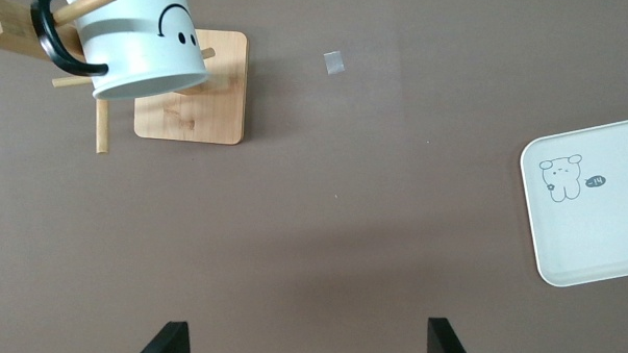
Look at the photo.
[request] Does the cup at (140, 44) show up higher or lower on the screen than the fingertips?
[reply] Higher.
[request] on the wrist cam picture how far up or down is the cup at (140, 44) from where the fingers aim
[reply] Up: 0.150 m.
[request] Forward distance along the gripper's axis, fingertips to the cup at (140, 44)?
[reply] 0.153 m.
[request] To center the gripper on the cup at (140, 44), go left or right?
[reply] Left.
